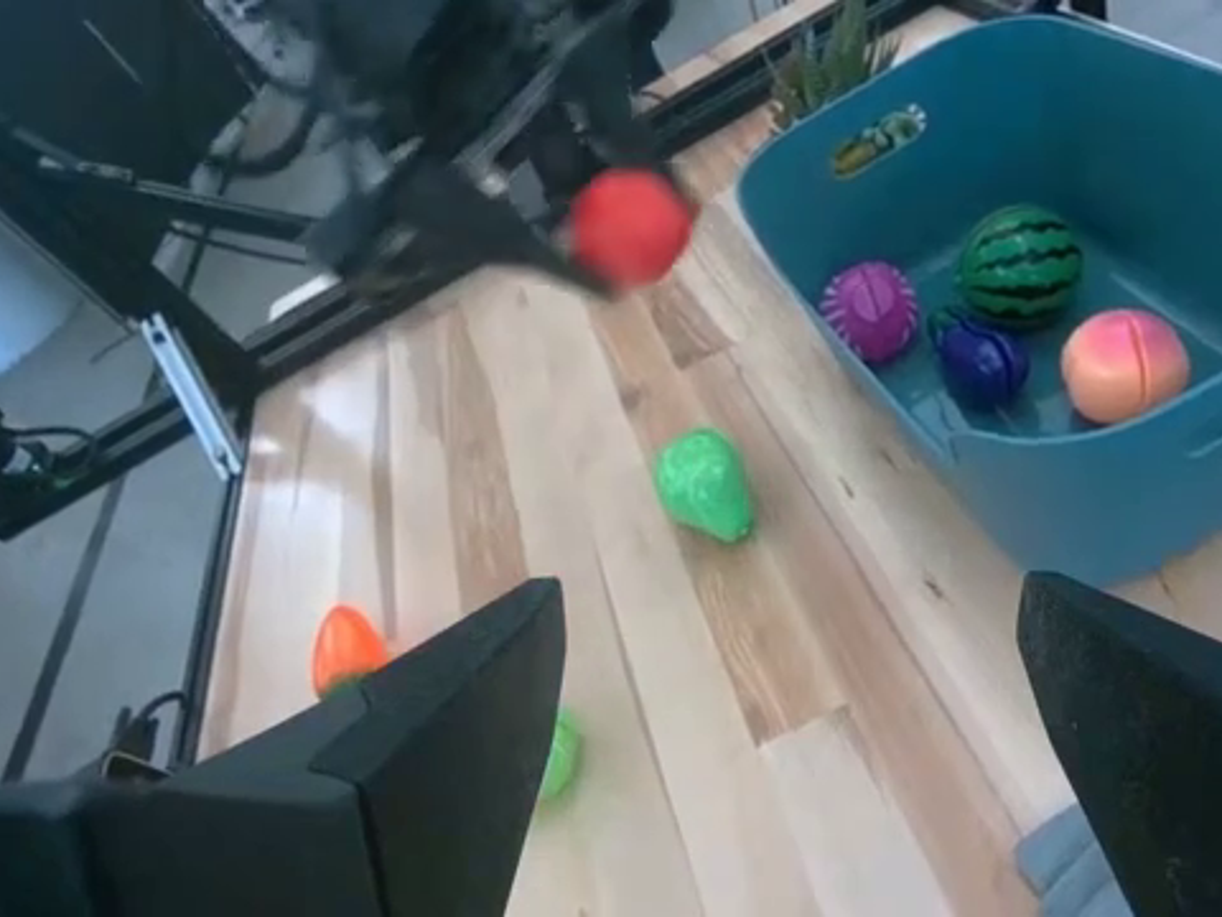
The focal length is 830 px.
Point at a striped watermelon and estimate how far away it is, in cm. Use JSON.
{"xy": [1022, 255], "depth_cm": 41.4}
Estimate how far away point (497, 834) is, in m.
0.083
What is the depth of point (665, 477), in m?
0.430
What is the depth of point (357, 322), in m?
0.756
